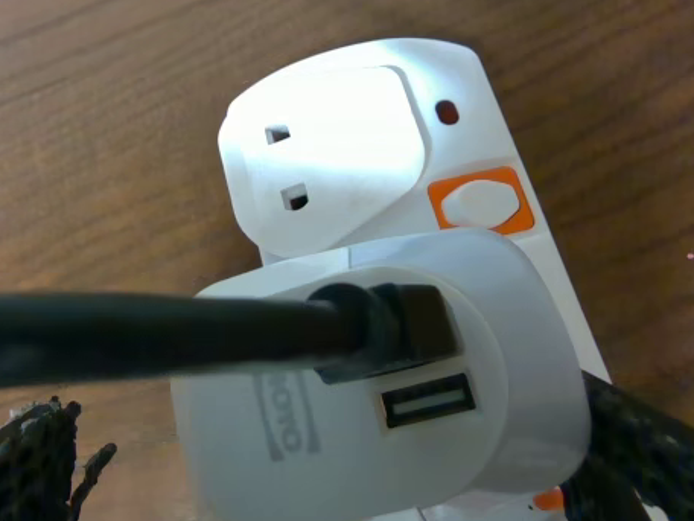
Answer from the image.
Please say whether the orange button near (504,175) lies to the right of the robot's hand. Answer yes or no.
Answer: Yes
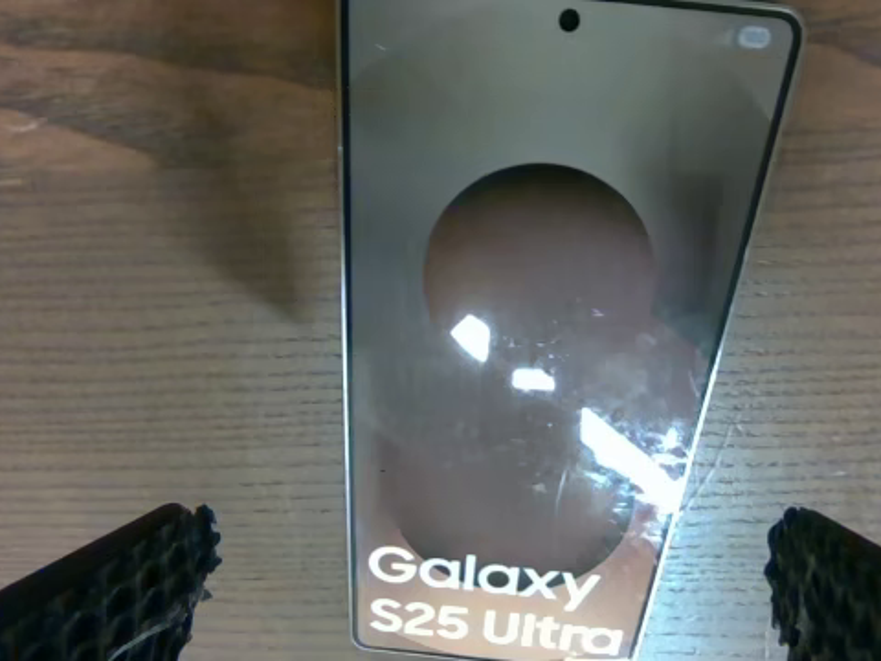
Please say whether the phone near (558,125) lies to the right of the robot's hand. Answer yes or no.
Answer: Yes
